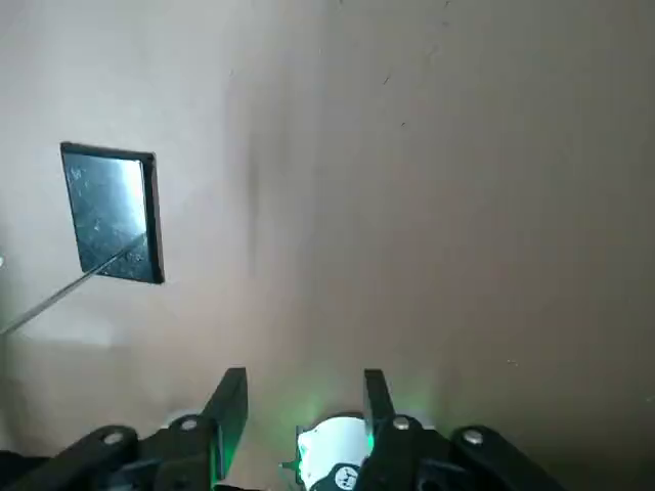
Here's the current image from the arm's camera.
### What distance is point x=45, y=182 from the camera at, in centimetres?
58.6 centimetres

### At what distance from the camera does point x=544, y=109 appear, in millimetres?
472 millimetres

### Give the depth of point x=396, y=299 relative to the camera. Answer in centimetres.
60.1 centimetres

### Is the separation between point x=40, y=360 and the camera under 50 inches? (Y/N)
Y

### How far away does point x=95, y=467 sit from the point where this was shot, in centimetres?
9.1 centimetres

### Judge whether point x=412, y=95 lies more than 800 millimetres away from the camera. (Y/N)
N

